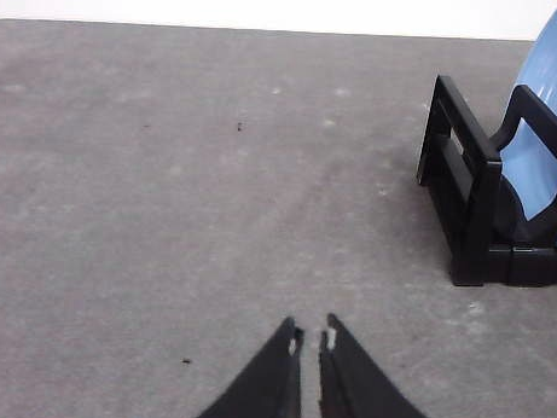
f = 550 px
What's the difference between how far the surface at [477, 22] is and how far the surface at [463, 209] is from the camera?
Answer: Around 384 mm, I think.
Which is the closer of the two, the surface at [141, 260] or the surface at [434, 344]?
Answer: The surface at [434, 344] is closer.
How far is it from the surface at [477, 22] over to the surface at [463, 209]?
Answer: It comes to 476 mm.
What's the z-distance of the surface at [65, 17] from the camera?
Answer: The surface at [65, 17] sits about 700 mm away.
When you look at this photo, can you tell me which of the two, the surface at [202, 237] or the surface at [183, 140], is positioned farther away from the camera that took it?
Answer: I think the surface at [183, 140].
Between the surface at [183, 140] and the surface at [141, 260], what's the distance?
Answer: 150 mm or so.
